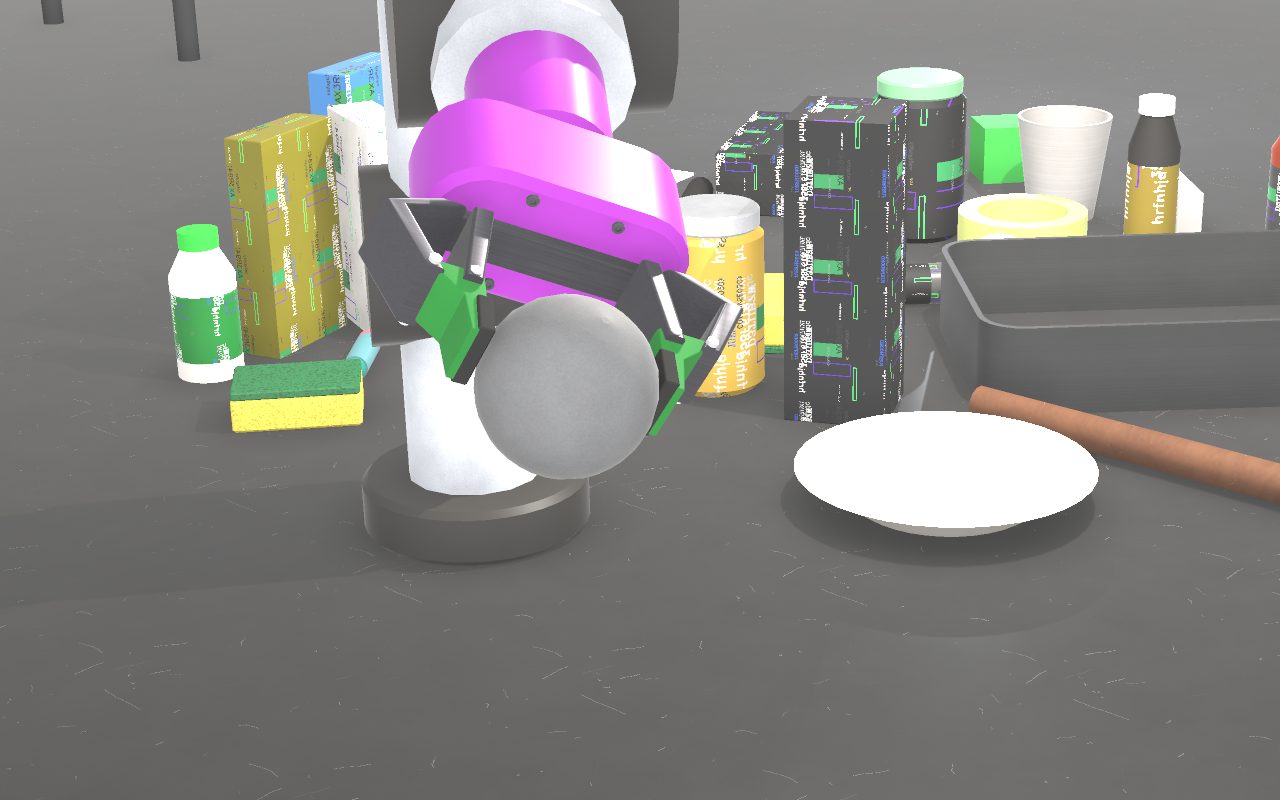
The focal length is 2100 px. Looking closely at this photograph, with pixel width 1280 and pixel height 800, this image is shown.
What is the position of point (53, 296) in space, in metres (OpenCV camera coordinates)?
(-0.498, -0.088, 1.784)

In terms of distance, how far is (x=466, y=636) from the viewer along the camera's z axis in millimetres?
1176

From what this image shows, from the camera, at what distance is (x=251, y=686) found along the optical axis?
1.127m

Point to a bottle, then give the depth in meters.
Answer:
(204,307), 1.552 meters

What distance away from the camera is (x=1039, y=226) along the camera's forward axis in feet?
5.693

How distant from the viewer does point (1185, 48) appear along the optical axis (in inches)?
103.30

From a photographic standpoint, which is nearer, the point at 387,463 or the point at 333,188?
the point at 387,463

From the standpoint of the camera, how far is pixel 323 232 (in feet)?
5.395

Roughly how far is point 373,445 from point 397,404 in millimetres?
79

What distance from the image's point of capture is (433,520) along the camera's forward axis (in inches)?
49.25

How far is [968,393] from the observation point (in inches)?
59.55

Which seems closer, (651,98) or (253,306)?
(651,98)

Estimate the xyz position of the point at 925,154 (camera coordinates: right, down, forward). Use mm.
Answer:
(248, -214, 1830)

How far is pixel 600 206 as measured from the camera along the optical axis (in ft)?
2.503

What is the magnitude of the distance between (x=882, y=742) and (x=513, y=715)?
0.626ft

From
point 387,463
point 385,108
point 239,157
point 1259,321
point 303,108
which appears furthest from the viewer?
point 303,108

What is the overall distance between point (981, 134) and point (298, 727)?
45.85 inches

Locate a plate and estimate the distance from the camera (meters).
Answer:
(946, 471), 1.369 meters

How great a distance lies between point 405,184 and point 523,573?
0.787 feet
